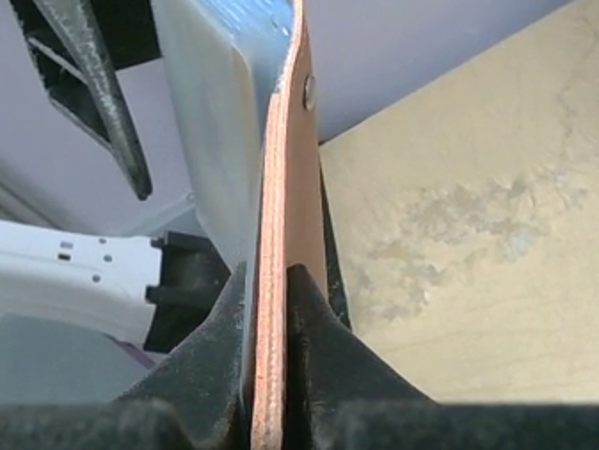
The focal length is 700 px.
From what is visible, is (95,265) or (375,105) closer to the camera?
(95,265)

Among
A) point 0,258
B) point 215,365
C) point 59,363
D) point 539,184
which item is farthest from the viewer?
point 59,363

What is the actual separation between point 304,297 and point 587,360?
388 mm

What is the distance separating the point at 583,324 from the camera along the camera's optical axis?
467mm

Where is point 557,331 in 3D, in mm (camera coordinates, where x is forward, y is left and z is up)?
(474, -172, -71)

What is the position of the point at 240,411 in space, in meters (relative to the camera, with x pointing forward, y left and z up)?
(0.077, 0.006, -0.020)

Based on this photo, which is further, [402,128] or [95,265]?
[402,128]

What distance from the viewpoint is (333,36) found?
704 mm

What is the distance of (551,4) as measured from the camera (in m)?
0.696

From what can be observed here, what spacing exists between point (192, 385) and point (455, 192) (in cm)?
53.8

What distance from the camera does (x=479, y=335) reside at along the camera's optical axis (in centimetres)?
50.8

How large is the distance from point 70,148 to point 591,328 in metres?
0.568

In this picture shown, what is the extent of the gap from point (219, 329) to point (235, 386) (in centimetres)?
2.2

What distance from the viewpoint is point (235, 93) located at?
14.4 centimetres

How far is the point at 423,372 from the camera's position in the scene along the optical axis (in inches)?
20.33

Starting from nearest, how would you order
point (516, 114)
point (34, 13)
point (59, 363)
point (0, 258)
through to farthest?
point (34, 13)
point (0, 258)
point (516, 114)
point (59, 363)

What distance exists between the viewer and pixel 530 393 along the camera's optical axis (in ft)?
1.513

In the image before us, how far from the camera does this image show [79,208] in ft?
2.759

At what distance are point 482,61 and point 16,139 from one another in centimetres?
50.2

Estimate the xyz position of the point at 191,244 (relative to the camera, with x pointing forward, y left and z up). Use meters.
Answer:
(0.522, 0.081, -0.014)

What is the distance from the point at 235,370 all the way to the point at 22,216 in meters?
0.776

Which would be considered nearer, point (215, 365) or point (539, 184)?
point (215, 365)

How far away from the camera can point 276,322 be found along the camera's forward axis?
10.0cm
